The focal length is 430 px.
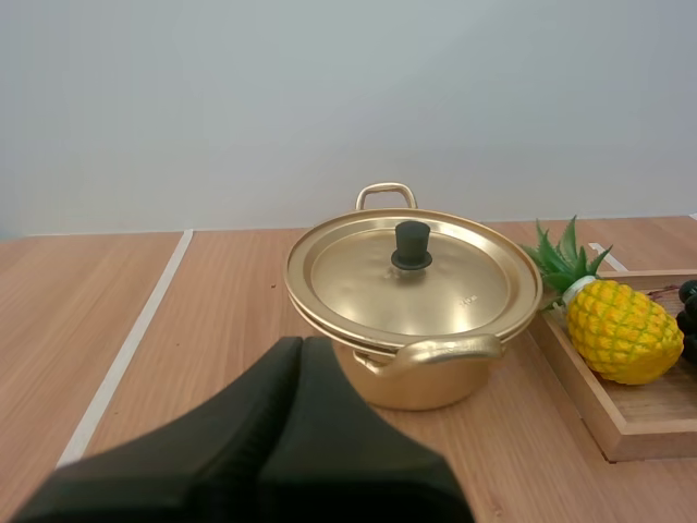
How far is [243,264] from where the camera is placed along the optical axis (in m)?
0.428

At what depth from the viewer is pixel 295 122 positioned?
1.407ft

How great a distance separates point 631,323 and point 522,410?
0.284ft

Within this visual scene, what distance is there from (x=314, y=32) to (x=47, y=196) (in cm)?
33.1

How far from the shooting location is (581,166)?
0.476 meters

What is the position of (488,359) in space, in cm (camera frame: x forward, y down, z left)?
(20.5, 4.8, -6.4)

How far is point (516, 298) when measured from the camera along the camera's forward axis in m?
0.263

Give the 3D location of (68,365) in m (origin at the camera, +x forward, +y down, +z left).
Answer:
(0.305, 0.077, 0.210)

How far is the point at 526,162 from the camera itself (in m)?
0.469

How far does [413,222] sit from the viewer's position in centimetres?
28.8

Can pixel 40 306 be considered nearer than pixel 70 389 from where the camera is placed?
No

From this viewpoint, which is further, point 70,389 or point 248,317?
point 248,317

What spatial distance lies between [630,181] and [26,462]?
1.981 feet

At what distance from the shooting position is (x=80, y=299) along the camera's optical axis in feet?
1.228

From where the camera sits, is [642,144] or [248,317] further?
[642,144]

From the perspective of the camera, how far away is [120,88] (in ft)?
1.309

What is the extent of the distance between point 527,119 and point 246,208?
31.8 centimetres
